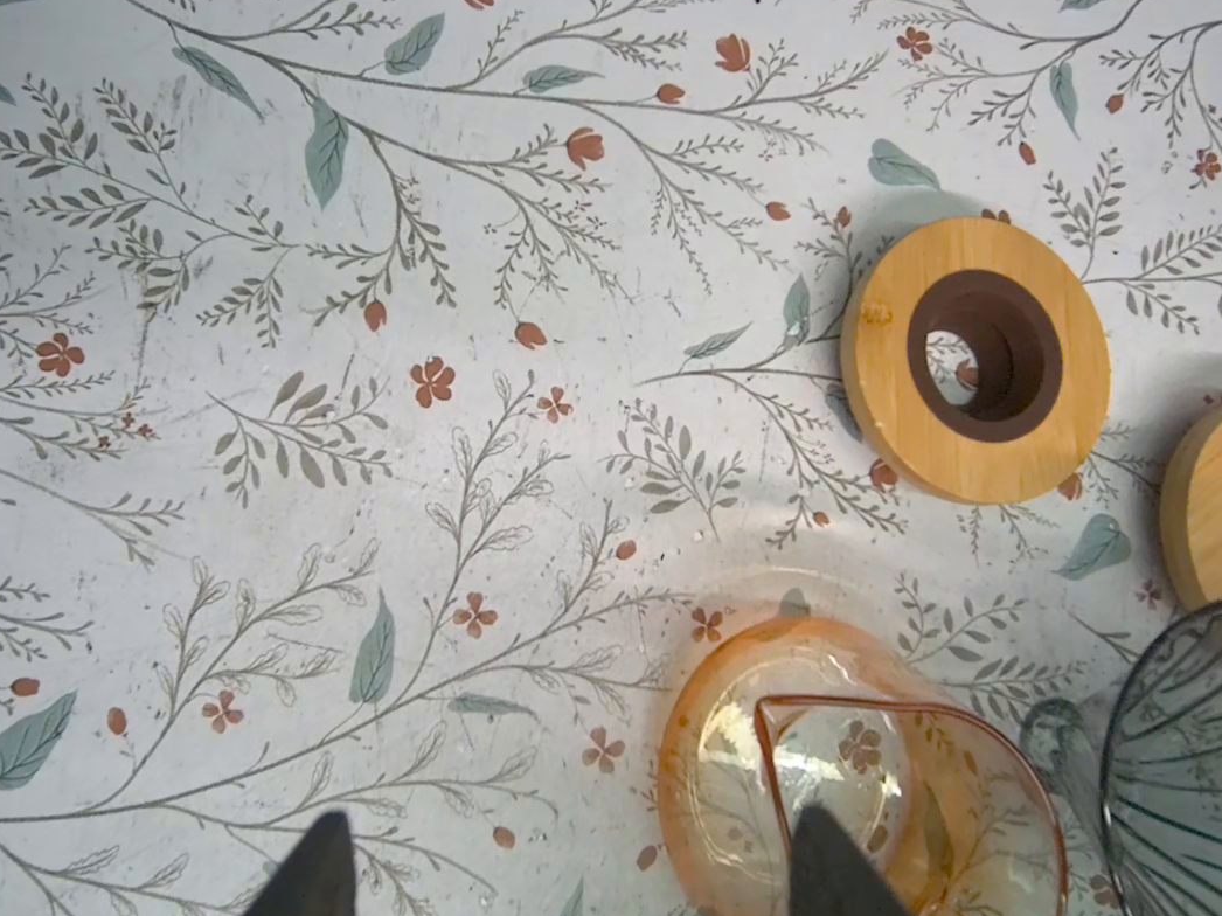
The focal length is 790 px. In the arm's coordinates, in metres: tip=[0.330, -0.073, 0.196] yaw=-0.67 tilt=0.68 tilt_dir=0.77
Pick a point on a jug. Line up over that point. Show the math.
Jug: pixel (805, 720)
Where the gripper would land: (502, 683)
Offset right in the picture ≈ 0.109 m
Offset up in the picture ≈ -0.014 m
Picture right, in the arm's axes = (cos(yaw), sin(yaw)) = (cos(-0.67), sin(-0.67)) = (0.784, -0.621)
Picture up, in the arm's axes = (-sin(yaw), cos(yaw)) = (0.621, 0.784)
Move = offset right · picture right + offset up · picture up = 0.109 · (0.784, -0.621) + (-0.014) · (0.621, 0.784) = (0.077, -0.079) m
Goal = tip + move = (0.330, -0.073) + (0.077, -0.079) = (0.407, -0.152) m
Distance to move = √(0.077² + (-0.079)²) = 0.110 m
Lined up before moving (within 0.02 m)? 0.110 ≥ 0.02, so no
